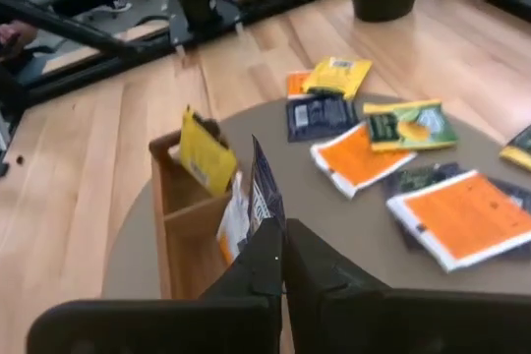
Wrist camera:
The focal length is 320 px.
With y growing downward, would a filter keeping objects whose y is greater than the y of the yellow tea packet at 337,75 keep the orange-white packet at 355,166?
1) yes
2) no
1)
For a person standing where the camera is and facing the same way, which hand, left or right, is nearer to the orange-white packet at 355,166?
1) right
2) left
1)
